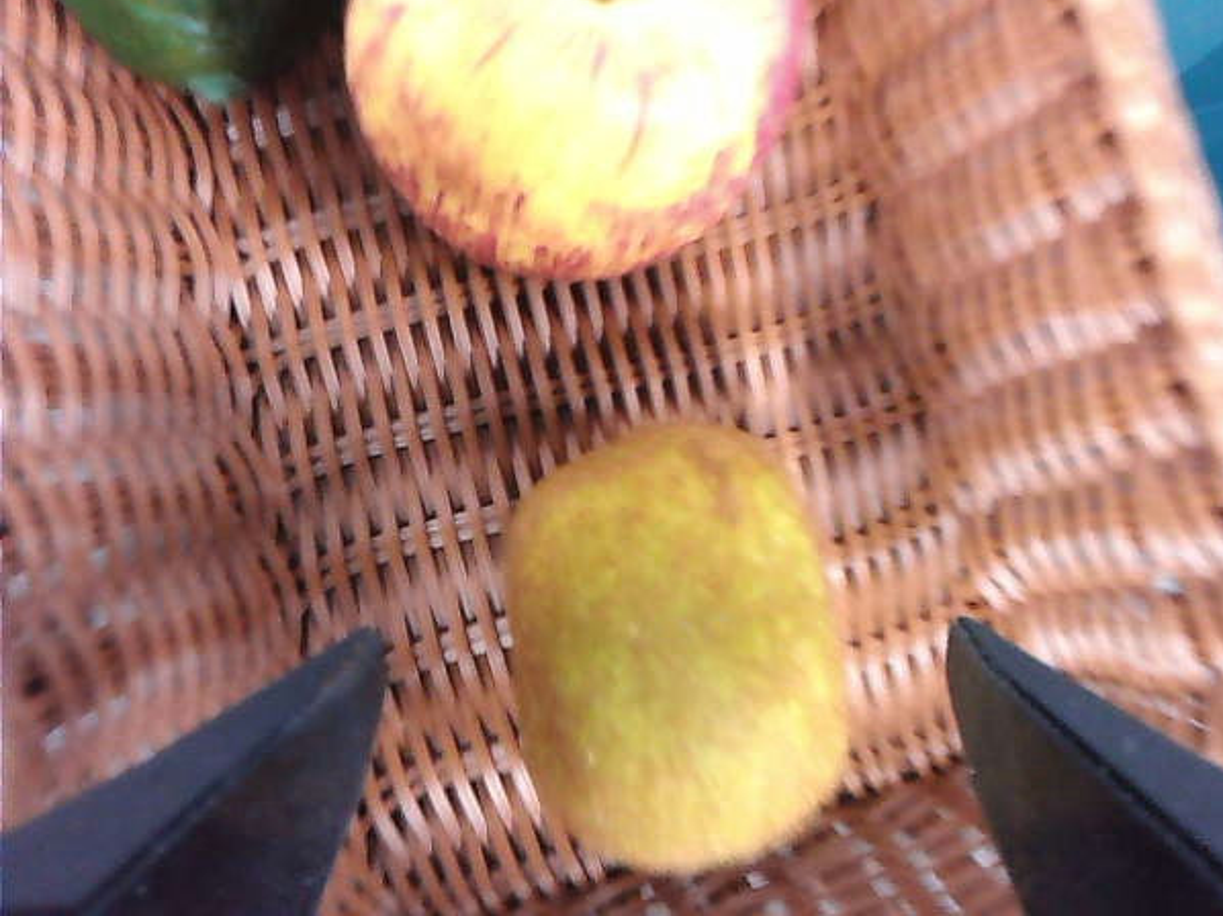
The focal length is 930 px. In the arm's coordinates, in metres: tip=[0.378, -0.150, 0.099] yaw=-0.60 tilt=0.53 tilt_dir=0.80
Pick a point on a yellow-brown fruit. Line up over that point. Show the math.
Yellow-brown fruit: pixel (675, 640)
Spot straight below the gripper: (666, 641)
Gap right in the picture ≈ 0.001 m
Gap up in the picture ≈ 0.000 m
Picture right, in the arm's axes = (cos(yaw), sin(yaw)) = (cos(-0.60), sin(-0.60)) = (0.825, -0.565)
Picture up, in the arm's axes = (-sin(yaw), cos(yaw)) = (0.565, 0.825)
Move = gap right × picture right + gap up × picture up = 0.001 × (0.825, -0.565) + 0.000 × (0.565, 0.825) = (0.001, -0.001) m
New position = tip + move = (0.378, -0.150) + (0.001, -0.001) = (0.379, -0.151) m
Length of the move = √(0.001² + (-0.001)²) = 0.001 m
Lined up before the move (within 0.02 m)? 0.001 < 0.02, so yes
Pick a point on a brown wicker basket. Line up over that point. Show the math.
Brown wicker basket: pixel (1025, 344)
Spot straight below the gripper: (666, 641)
Gap right in the picture ≈ 0.067 m
Gap up in the picture ≈ 0.051 m
Picture right, in the arm's axes = (cos(yaw), sin(yaw)) = (cos(-0.60), sin(-0.60)) = (0.825, -0.565)
Picture up, in the arm's axes = (-sin(yaw), cos(yaw)) = (0.565, 0.825)
Move = gap right × picture right + gap up × picture up = 0.067 × (0.825, -0.565) + 0.051 × (0.565, 0.825) = (0.084, 0.004) m
New position = tip + move = (0.378, -0.150) + (0.084, 0.004) = (0.462, -0.146) m
Length of the move = √(0.084² + 0.004²) = 0.084 m
Lined up before the move (within 0.02 m)? 0.084 ≥ 0.02, so no
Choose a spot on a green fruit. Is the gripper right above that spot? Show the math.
Green fruit: pixel (183, 9)
Spot straight below the gripper: (666, 641)
Gap right in the picture ≈ -0.076 m
Gap up in the picture ≈ 0.099 m
Picture right, in the arm's axes = (cos(yaw), sin(yaw)) = (cos(-0.60), sin(-0.60)) = (0.825, -0.565)
Picture up, in the arm's axes = (-sin(yaw), cos(yaw)) = (0.565, 0.825)
Move = gap right × picture right + gap up × picture up = -0.076 × (0.825, -0.565) + 0.099 × (0.565, 0.825) = (-0.007, 0.125) m
New position = tip + move = (0.378, -0.150) + (-0.007, 0.125) = (0.371, -0.025) m
Length of the move = √((-0.007)² + 0.125²) = 0.125 m
Lined up (within 0.02 m)? 0.125 ≥ 0.02, so no
